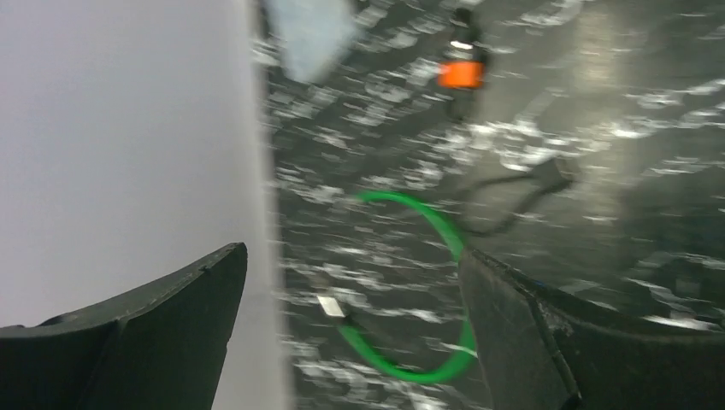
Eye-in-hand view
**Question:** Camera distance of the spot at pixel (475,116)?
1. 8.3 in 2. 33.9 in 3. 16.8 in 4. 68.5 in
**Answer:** 3. 16.8 in

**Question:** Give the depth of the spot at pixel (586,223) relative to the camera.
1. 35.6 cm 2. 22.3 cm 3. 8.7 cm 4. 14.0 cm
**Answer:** 1. 35.6 cm

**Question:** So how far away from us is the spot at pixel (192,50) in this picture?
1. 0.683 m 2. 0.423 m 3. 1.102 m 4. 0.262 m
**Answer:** 1. 0.683 m

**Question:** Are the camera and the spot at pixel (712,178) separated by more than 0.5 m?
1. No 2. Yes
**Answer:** 1. No

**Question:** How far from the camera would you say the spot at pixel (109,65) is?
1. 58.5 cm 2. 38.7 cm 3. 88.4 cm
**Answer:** 1. 58.5 cm

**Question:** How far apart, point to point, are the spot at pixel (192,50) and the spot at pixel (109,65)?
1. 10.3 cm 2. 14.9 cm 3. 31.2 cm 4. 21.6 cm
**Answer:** 2. 14.9 cm

